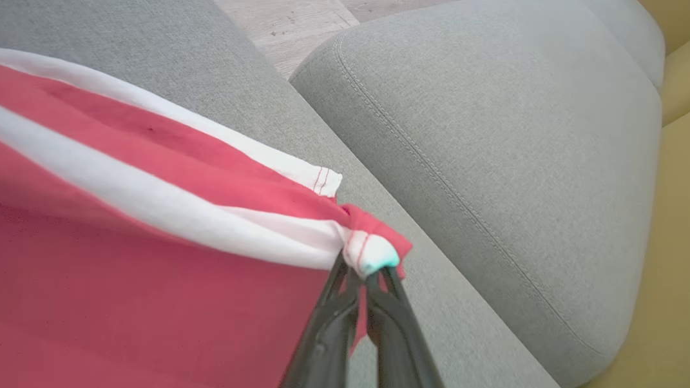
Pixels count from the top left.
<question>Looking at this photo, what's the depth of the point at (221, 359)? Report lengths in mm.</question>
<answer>142</answer>
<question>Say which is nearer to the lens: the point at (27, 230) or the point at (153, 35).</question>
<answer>point at (27, 230)</answer>
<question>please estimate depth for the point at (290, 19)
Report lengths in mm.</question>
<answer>925</answer>
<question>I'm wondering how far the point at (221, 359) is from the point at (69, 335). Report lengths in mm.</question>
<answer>64</answer>
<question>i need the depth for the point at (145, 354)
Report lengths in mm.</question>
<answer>138</answer>
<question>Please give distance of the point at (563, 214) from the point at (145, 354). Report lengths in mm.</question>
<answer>434</answer>
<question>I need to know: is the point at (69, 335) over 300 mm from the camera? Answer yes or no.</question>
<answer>No</answer>
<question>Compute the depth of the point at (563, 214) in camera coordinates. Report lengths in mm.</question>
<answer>377</answer>
